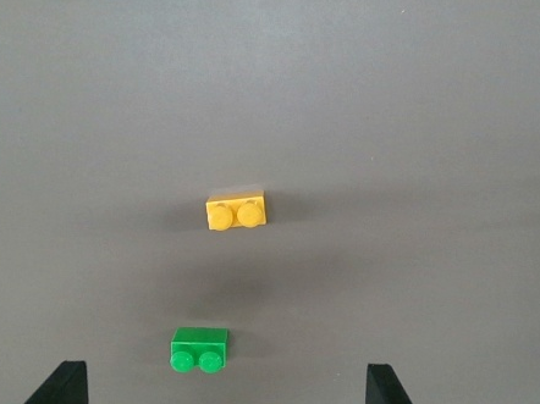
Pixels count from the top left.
<question>By how much should the gripper move forward to bring its tips level with the yellow block near (x=243, y=209)?</question>
<answer>The yellow block near (x=243, y=209): 0.345 m.</answer>
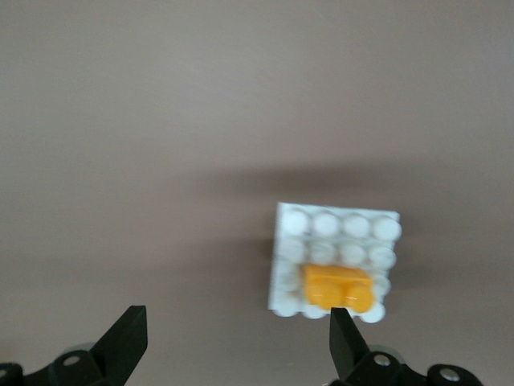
<question>By how much should the gripper move forward to bring its tips level with the yellow block near (x=332, y=285)?</question>
<answer>The yellow block near (x=332, y=285): 0.136 m.</answer>
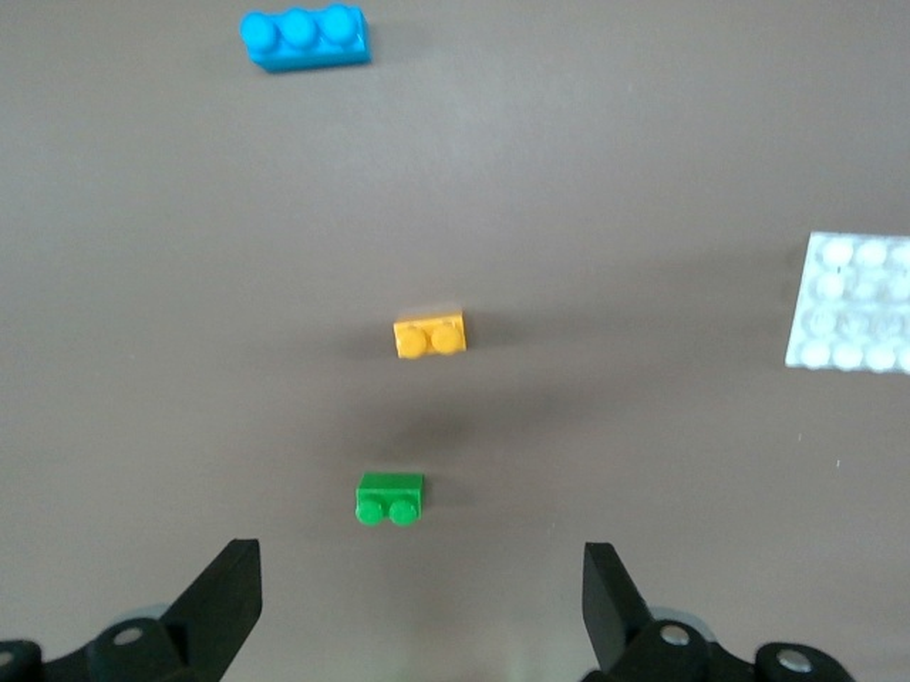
<question>By how much should the gripper move forward to bring its tips level with the yellow block near (x=437, y=334)?</question>
<answer>The yellow block near (x=437, y=334): 0.334 m.</answer>
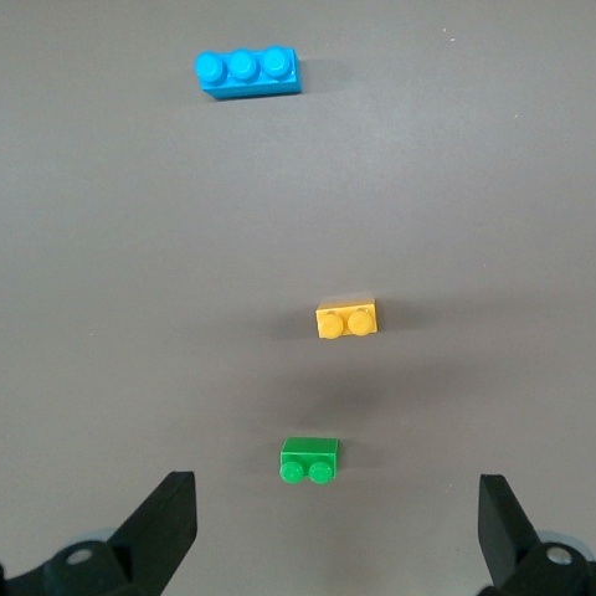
<question>By how much should the gripper move forward to bring its tips level with the blue brick near (x=243, y=73)?</question>
<answer>The blue brick near (x=243, y=73): 0.310 m.</answer>
